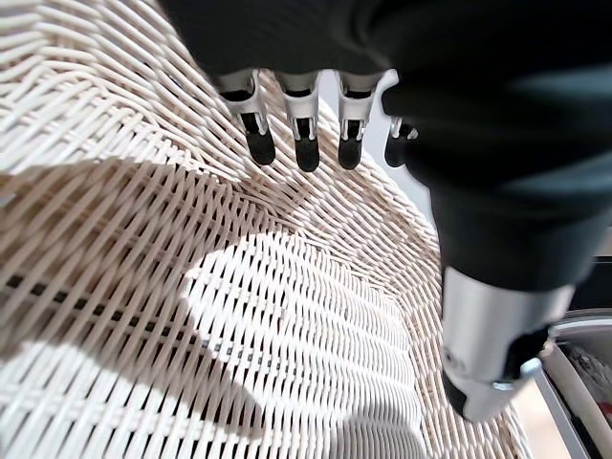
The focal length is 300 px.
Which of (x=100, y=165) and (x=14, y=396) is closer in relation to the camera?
(x=14, y=396)

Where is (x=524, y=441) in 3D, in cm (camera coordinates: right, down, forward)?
(13.7, 12.6, 19.1)

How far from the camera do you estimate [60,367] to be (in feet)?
0.283

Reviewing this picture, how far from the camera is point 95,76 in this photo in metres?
0.129

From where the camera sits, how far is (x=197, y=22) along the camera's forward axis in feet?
0.217

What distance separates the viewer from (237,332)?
0.134 metres

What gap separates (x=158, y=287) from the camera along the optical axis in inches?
4.56

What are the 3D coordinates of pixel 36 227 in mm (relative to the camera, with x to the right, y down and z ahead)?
(-87, -6, 95)

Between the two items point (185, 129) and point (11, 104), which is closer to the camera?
point (11, 104)

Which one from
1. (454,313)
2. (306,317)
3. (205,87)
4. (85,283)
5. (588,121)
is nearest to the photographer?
(588,121)

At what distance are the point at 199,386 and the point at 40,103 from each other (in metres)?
0.120

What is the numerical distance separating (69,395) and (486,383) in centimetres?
11.3

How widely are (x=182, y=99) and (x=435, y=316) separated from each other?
0.242 m

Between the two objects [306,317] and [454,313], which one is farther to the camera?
[306,317]

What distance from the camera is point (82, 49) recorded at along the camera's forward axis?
4.80 inches

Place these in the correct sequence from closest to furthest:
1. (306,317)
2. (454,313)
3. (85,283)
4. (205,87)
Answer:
(454,313) → (85,283) → (205,87) → (306,317)

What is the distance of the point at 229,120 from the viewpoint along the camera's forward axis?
151 mm

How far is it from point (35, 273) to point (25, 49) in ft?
0.272

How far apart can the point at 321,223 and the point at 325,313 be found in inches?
2.32

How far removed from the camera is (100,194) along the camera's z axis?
11.4cm

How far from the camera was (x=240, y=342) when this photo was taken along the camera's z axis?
13.2 centimetres

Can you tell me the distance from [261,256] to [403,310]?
156 millimetres

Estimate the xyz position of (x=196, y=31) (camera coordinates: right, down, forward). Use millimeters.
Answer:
(-26, -49, 68)
